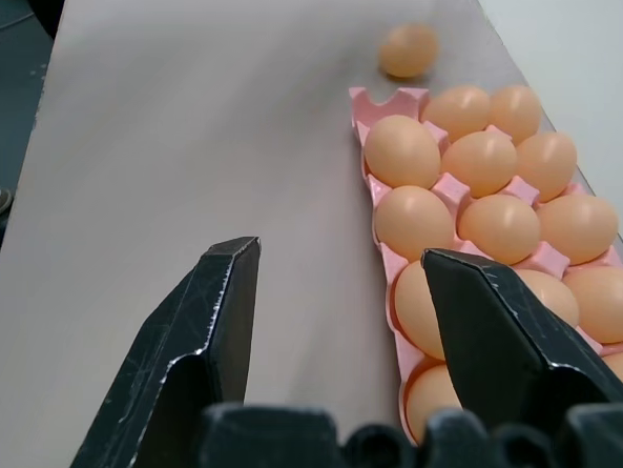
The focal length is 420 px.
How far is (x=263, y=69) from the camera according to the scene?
313 mm

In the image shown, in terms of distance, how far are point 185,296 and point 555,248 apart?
0.223 metres

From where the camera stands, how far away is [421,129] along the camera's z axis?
243mm

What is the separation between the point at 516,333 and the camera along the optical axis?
0.064m

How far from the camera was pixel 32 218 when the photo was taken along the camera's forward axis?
0.735ft

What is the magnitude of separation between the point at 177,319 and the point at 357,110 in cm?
24.2

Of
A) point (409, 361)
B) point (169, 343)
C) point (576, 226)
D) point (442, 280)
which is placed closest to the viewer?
point (169, 343)

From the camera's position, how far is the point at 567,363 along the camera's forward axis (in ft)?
0.197

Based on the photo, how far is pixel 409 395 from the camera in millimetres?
173

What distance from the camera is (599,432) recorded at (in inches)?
2.20

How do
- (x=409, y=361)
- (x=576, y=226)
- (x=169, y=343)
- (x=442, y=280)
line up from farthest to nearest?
(x=576, y=226) → (x=409, y=361) → (x=442, y=280) → (x=169, y=343)

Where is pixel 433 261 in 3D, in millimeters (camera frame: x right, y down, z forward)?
(30, 7, 101)

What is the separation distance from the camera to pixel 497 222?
21.3 centimetres

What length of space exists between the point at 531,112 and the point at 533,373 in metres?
0.262

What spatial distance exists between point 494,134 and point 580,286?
97mm

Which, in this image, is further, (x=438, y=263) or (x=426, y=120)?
(x=426, y=120)

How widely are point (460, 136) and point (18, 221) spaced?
26.4 centimetres

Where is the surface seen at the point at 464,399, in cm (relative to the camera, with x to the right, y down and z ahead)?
(3.0, 3.2, 8.1)

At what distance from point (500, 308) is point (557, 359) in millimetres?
11

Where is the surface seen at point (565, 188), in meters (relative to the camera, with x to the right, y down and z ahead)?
(0.159, -0.028, 0.256)

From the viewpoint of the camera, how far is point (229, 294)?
0.227 ft

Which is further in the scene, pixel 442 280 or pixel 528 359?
pixel 442 280

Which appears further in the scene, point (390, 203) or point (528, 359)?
point (390, 203)
